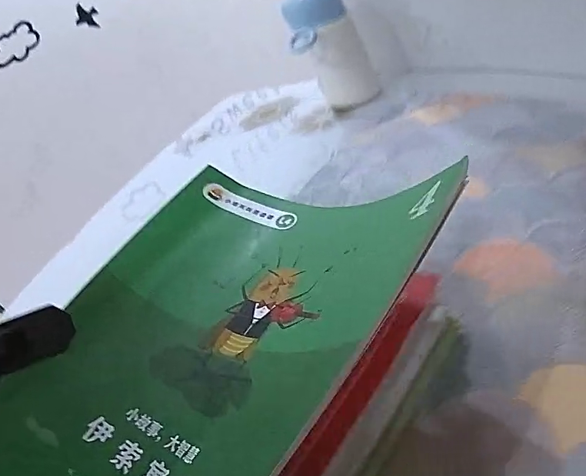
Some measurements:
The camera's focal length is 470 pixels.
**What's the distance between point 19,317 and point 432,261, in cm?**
21.5

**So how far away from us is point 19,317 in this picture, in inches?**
5.7

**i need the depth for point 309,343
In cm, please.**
14.7

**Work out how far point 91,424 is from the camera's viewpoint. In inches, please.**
6.3

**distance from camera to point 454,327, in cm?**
21.5

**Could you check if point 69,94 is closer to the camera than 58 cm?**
No

